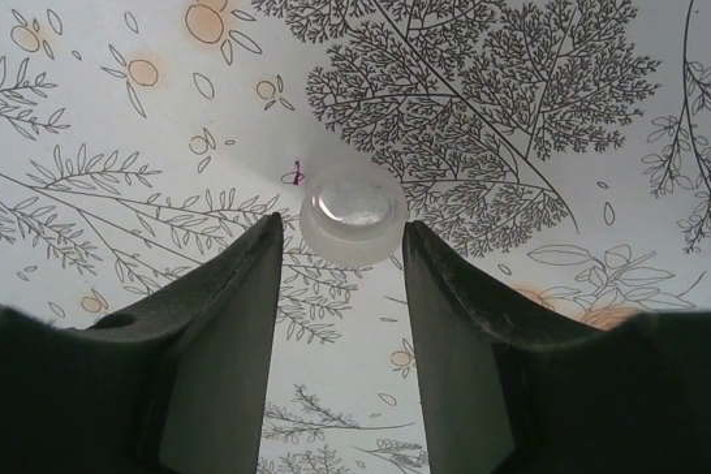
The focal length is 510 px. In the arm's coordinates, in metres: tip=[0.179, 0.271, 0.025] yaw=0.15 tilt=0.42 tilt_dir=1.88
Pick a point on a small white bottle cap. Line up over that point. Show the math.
Small white bottle cap: at (354, 214)
Going straight down, the gripper lands at: (345, 202)
Error right in the picture: about 0.002 m
Error up in the picture: about -0.004 m
Picture right, in the arm's axes = (cos(yaw), sin(yaw)) = (cos(0.15), sin(0.15)) = (0.989, 0.149)
Picture up, in the arm's axes = (-sin(yaw), cos(yaw)) = (-0.149, 0.989)
Move = error right * picture right + error up * picture up = 0.002 * (0.989, 0.149) + (-0.004) * (-0.149, 0.989) = (0.003, -0.004) m
New position = tip + move = (0.179, 0.271) + (0.003, -0.004) = (0.182, 0.267) m
Distance to move = sqrt(0.003^2 + (-0.004)^2) = 0.005 m
Already lined up (within 0.02 m)? 0.005 < 0.02, so yes
